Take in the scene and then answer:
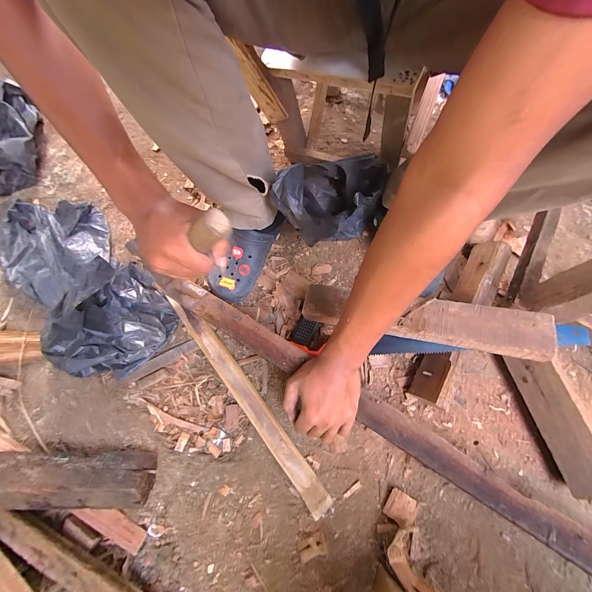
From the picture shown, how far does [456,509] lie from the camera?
0.38 m

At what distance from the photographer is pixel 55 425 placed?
0.42 meters

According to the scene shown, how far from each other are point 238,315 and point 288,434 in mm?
210

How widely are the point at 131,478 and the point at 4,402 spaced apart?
289 millimetres

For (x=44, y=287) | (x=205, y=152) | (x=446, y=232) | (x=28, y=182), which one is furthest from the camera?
(x=28, y=182)

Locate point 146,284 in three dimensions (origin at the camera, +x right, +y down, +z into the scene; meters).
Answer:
(-0.294, -0.022, 0.507)

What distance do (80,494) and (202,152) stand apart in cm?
47.9

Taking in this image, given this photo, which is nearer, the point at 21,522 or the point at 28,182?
the point at 21,522

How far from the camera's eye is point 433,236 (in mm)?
203

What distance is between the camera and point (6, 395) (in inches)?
17.39

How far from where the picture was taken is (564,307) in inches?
13.72

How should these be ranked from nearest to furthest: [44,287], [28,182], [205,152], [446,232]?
[446,232] → [205,152] → [44,287] → [28,182]

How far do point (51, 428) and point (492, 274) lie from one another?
2.557ft

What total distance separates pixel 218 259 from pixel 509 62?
0.914 ft

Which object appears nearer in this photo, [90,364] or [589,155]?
[589,155]

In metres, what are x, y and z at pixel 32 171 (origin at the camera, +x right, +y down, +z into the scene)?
(-0.597, -0.282, 0.584)

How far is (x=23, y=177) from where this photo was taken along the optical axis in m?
0.59

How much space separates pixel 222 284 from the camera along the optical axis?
475 millimetres

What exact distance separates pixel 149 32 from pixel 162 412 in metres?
0.48

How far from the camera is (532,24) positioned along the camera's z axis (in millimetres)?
122

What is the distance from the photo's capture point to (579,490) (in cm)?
35.4

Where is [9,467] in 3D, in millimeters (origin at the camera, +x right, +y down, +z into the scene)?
(-414, 248, 372)

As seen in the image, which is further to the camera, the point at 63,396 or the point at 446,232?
the point at 63,396
